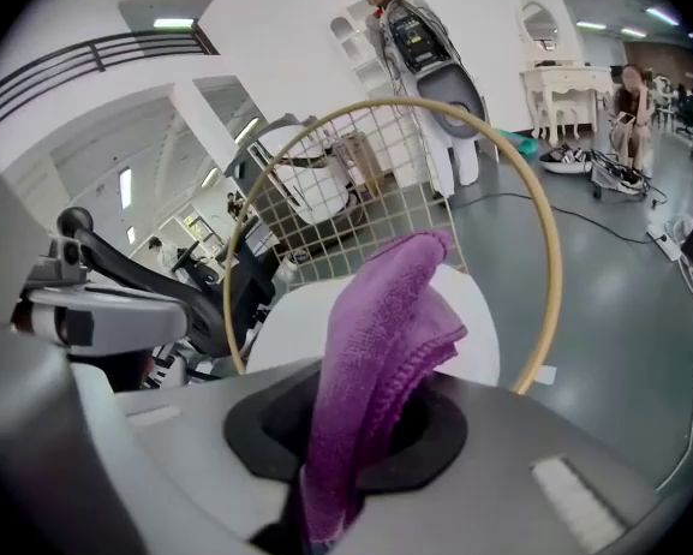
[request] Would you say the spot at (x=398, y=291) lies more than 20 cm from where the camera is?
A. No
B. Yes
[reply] A.
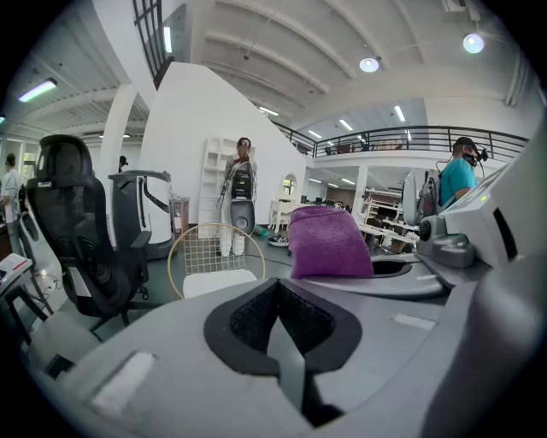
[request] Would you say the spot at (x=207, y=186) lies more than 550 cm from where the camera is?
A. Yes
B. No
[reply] B.
